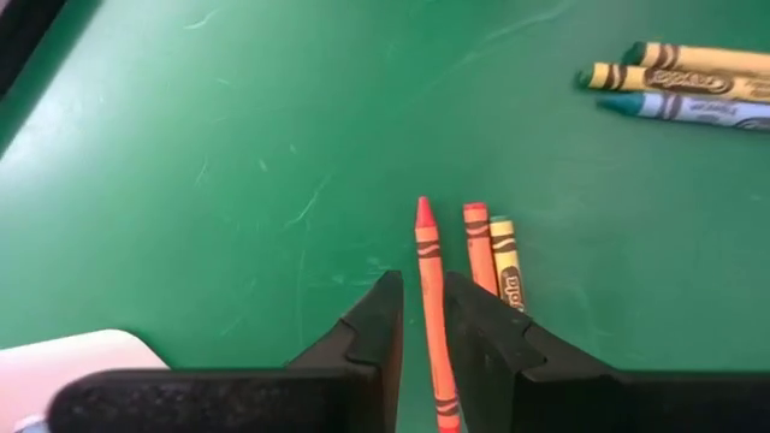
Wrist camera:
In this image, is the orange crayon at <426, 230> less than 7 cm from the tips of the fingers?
Yes
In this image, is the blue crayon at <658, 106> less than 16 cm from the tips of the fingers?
Yes
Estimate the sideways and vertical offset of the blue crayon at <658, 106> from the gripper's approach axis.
Right: 8.6 cm / up: 4.6 cm
